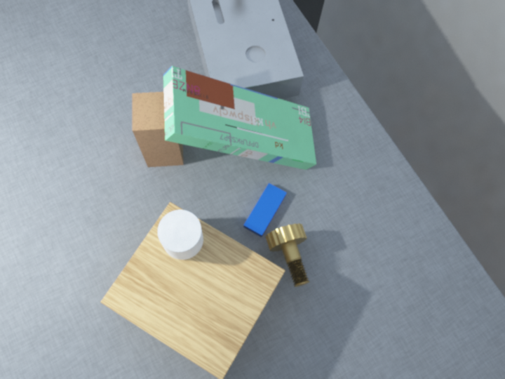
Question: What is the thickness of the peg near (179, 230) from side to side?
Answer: 4.5 centimeters.

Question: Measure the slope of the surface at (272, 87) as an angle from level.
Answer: 90°.

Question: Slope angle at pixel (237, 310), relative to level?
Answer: 0°.

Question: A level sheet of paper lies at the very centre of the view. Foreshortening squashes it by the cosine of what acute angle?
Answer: 20°.

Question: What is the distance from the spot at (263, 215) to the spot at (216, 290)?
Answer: 13.4 centimeters.

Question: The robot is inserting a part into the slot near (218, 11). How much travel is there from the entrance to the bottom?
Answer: 1.0 centimeters.

